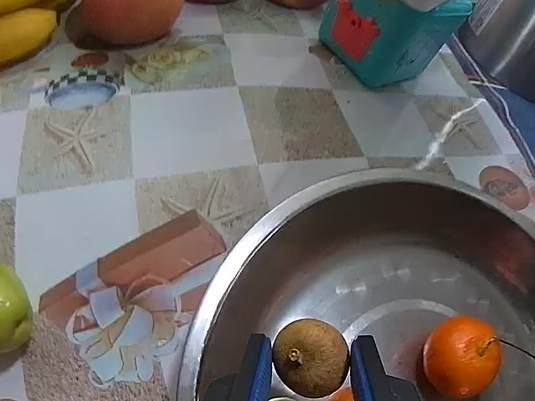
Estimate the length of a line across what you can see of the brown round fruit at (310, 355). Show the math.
True size ≈ 2.5 cm
Opposite edges: (310, 318), (310, 397)
Apparent size = 397 − 318 = 79 px
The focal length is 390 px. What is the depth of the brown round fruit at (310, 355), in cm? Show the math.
Depth = focal length × true size ÷ apparent size = 390 × 2.5 ÷ 79 = 12.3 cm
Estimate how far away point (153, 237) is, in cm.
17.7
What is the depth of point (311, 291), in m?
0.187
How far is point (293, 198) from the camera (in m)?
0.171
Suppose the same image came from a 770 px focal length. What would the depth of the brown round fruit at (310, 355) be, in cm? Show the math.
Depth = focal length × true size ÷ apparent size = 770 × 2.5 ÷ 79 = 24.4 cm
